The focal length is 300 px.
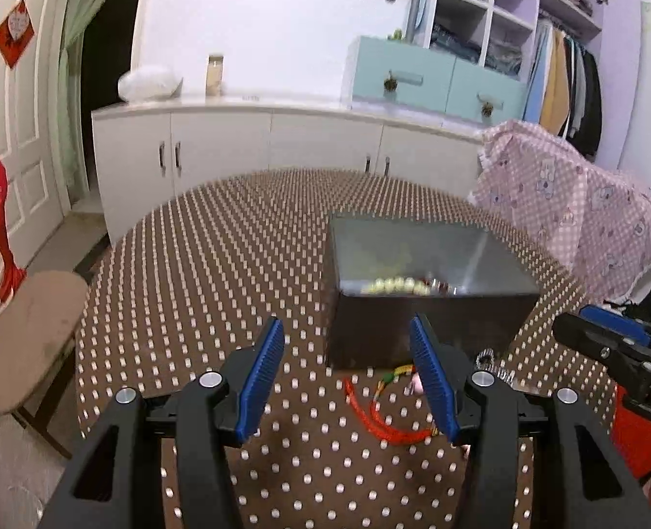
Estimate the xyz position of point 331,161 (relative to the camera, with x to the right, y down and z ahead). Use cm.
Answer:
(1.8, -35.0, 97.7)

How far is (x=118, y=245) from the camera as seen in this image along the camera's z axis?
261 mm

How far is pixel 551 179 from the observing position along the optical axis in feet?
2.256

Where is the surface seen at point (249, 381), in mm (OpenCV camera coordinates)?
(-22, 34, 80)

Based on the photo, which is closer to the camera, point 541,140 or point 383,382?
point 383,382

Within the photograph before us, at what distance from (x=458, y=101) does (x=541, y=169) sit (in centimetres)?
42.6

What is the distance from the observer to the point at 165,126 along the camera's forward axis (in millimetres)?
865

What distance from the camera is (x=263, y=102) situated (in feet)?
3.053

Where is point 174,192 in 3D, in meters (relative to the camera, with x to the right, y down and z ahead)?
(-0.573, -0.262, 1.004)

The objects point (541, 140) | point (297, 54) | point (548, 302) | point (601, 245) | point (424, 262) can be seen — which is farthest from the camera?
point (297, 54)

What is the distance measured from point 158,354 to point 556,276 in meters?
0.426

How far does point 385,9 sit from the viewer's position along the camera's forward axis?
3.220 feet

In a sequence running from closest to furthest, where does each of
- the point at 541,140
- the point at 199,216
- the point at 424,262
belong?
the point at 424,262 → the point at 199,216 → the point at 541,140

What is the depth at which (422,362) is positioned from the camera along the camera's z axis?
0.096 m

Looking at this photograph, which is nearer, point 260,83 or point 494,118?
point 494,118

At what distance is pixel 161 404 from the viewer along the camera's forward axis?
7.1cm

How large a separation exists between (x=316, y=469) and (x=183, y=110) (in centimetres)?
106.2

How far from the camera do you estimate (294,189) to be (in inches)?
16.68

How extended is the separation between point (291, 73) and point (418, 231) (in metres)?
1.297

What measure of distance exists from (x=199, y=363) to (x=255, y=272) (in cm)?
10.3

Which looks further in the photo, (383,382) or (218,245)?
(218,245)

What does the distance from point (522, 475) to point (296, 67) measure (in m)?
1.480

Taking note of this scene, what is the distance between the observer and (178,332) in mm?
189
